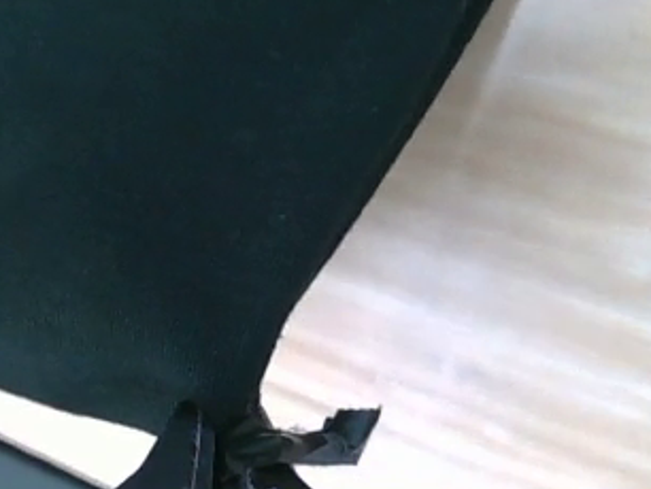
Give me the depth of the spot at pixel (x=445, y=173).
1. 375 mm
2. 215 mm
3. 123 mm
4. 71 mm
2.
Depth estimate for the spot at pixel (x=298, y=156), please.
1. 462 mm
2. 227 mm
2.
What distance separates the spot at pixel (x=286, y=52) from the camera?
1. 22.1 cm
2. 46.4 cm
1.
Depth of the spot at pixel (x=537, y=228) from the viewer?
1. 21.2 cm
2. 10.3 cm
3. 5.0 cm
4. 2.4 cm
1.
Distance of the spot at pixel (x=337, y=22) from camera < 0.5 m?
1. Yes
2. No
1.
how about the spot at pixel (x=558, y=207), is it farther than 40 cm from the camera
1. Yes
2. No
2.
